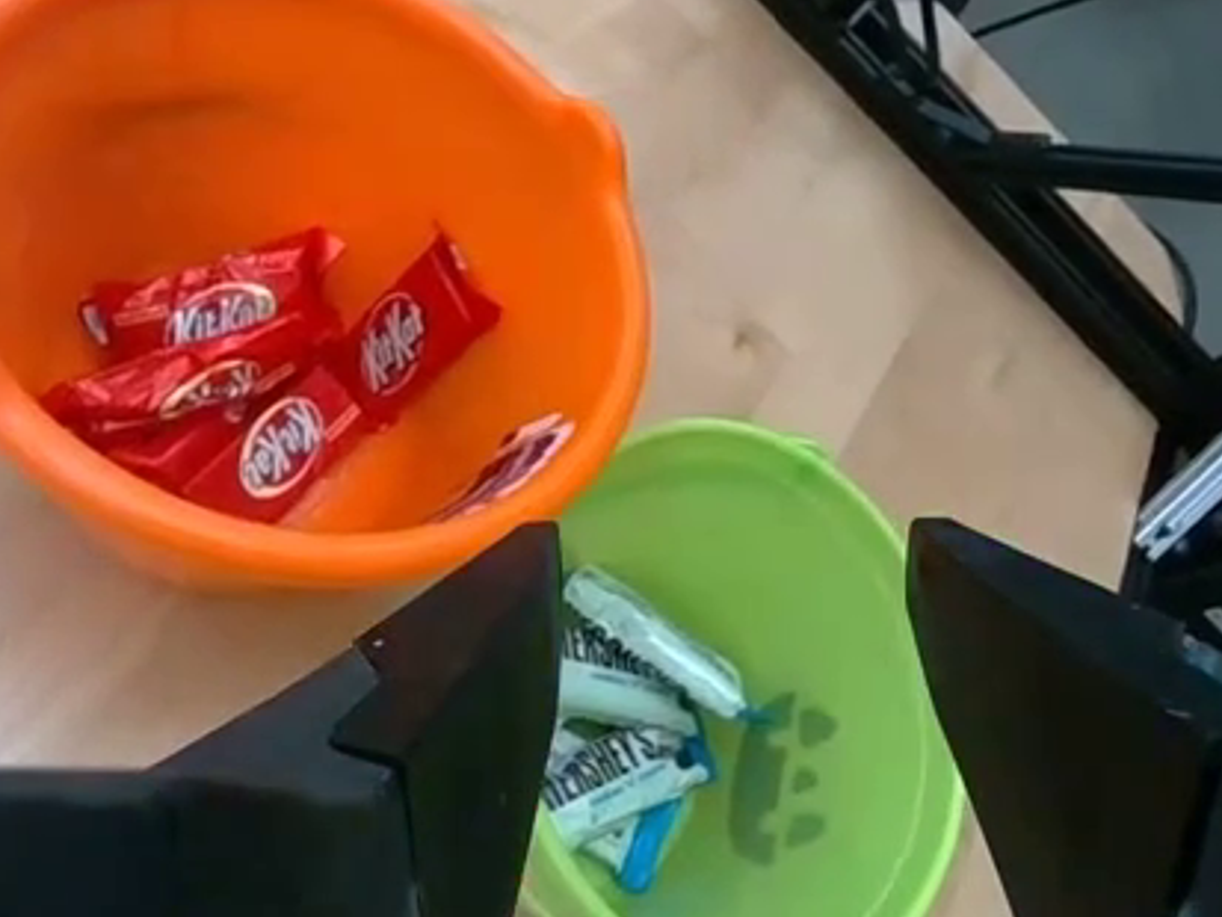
Query: Teleop here, how wide is the red candy bar at 427,320 so I can set the jaws? (Unit: cm) Just the number.
Result: 3.1
Query: distance from camera to the green bucket at 723,516? (Unit: cm) Just the number.
Result: 31.6
Query: Which is farther from the spot the photo was taken from, the orange bucket at 196,90 or the red candy bar at 427,320?
Result: red candy bar
